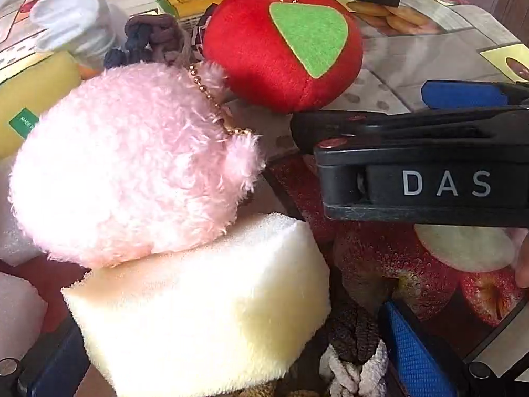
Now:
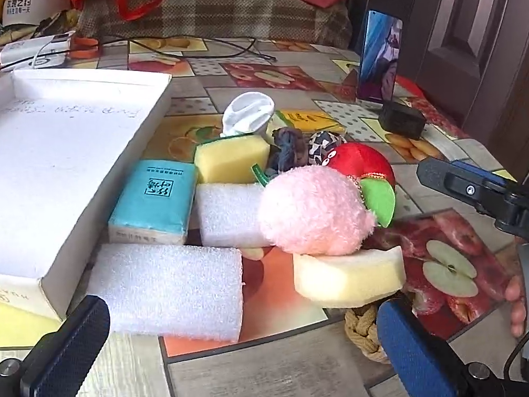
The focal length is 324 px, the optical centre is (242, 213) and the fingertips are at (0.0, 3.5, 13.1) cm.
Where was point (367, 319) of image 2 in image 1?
out of view
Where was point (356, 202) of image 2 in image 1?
[191, 128]
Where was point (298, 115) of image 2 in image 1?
out of view
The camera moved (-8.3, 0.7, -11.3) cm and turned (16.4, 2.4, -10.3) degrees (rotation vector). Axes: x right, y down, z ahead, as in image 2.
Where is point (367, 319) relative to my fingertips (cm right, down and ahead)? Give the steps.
Match in image 1: out of view, so can't triangulate
Depth by eye ≈ 17.2 cm
Right of the camera ≈ 7.3 cm
Down from the camera ≈ 6.2 cm
From the fingertips = (right, down, depth) - fingertips = (7.3, 6.2, 17.2) - (0.0, 3.5, 13.1) = (7.3, 2.7, 4.1) cm
Between the fingers? no
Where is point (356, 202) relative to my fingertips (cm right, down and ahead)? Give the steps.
Match in image 1: (191, 128)
Lens distortion: small
Corrected for the turn = (191, 128) rotated by (-16.4, -2.4, 10.3) degrees = (186, 213)
Disparity in x = 186 - 356 = -170 px
Pixels from centre = 186 - 242 = -56 px
Depth = (focal length × move right - pixels from centre × move ahead) / disparity = (324 × (-8.3) - (-56) × (-11.3)) / (-170) = (-2689.2 - 632.8) / (-170) = -3322 / (-170) = 19.5 cm
Right of the camera ≈ 7.2 cm
Down from the camera ≈ -0.7 cm
From the fingertips = (right, down, depth) - fingertips = (7.2, -0.7, 19.5) - (0.0, 3.5, 13.1) = (7.2, -4.2, 6.4) cm
Between the fingers? no
